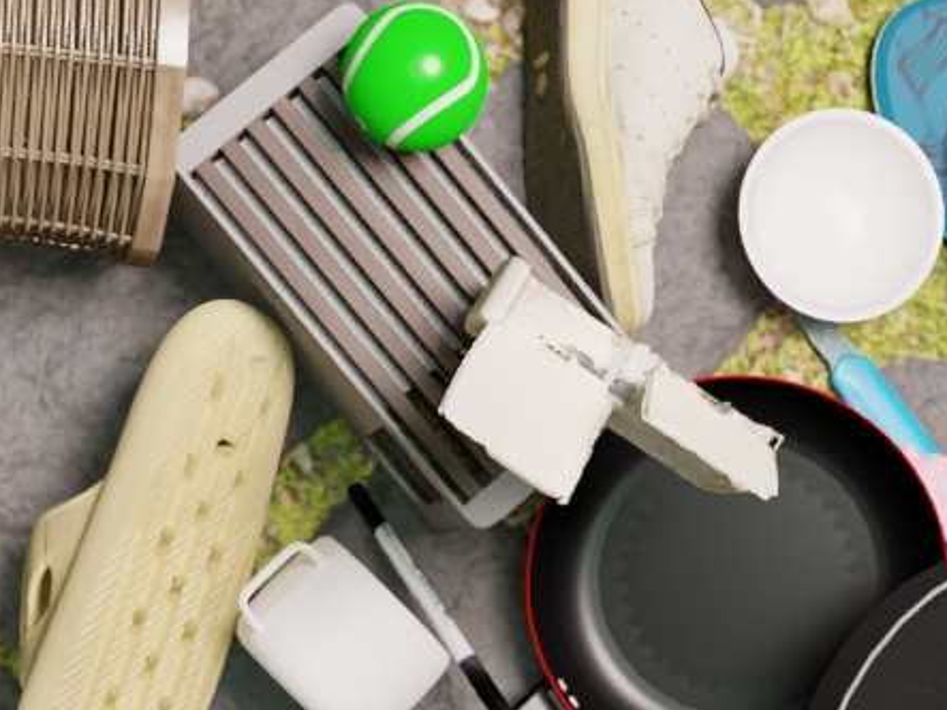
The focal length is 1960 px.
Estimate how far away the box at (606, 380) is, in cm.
83.4
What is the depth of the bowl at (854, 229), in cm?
103.4
